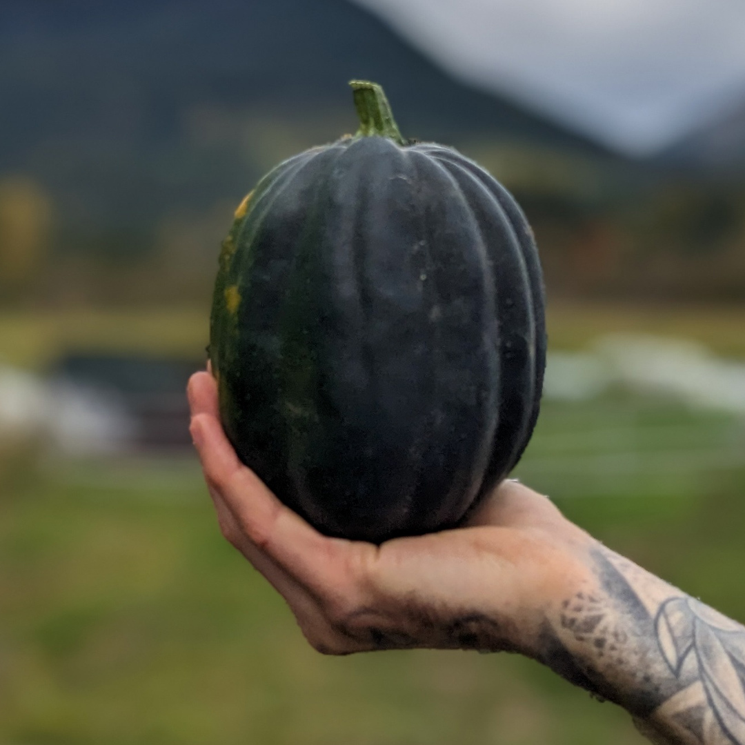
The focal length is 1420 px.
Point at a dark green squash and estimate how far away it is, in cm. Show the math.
Pixel: (381, 331)
Edge pixels: (373, 85), (384, 539)
Span in the image = sqrt((384 - 373)**2 + (539 - 85)**2) = 454 px
Physical span ~ 18.0 cm
Depth = focal length * physical span / span in the image = 1420 * 18.0 / 454 = 56.3 cm
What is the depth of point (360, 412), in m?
0.55
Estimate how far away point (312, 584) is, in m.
0.57
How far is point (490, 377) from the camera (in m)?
0.56
